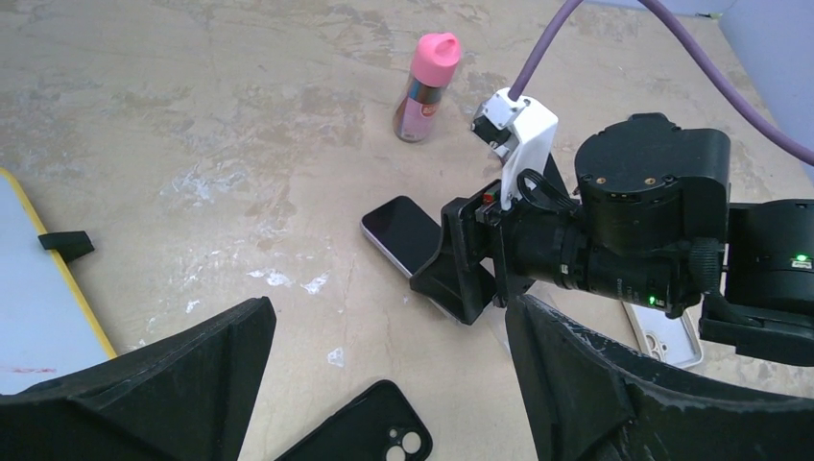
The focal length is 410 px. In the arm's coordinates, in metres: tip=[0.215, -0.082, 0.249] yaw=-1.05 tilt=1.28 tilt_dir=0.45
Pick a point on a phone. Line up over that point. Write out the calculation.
Phone: pixel (399, 228)
Spot straight below the gripper: (336, 377)
Gap right in the image: about 0.051 m
Gap up in the image: about 0.145 m
Image right, in the arm's axes = (cos(yaw), sin(yaw)) = (cos(-1.05), sin(-1.05)) = (0.498, -0.867)
Image up, in the arm's axes = (-sin(yaw), cos(yaw)) = (0.867, 0.498)
Move = gap right * image right + gap up * image up = 0.051 * (0.498, -0.867) + 0.145 * (0.867, 0.498) = (0.151, 0.028) m
Target = tip + move = (0.215, -0.082) + (0.151, 0.028) = (0.366, -0.054) m
Length of the move = sqrt(0.151^2 + 0.028^2) = 0.154 m
Lined up to begin with (within 0.02 m)? 0.154 >= 0.02, so no
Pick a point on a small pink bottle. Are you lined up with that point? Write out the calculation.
Small pink bottle: pixel (436, 57)
Spot straight below the gripper: (336, 377)
Gap right in the image: about 0.057 m
Gap up in the image: about 0.266 m
Image right, in the arm's axes = (cos(yaw), sin(yaw)) = (cos(-1.05), sin(-1.05)) = (0.498, -0.867)
Image up, in the arm's axes = (-sin(yaw), cos(yaw)) = (0.867, 0.498)
Move = gap right * image right + gap up * image up = 0.057 * (0.498, -0.867) + 0.266 * (0.867, 0.498) = (0.259, 0.083) m
Target = tip + move = (0.215, -0.082) + (0.259, 0.083) = (0.474, 0.001) m
Length of the move = sqrt(0.259^2 + 0.083^2) = 0.272 m
Lined up (within 0.02 m)? 0.272 >= 0.02, so no
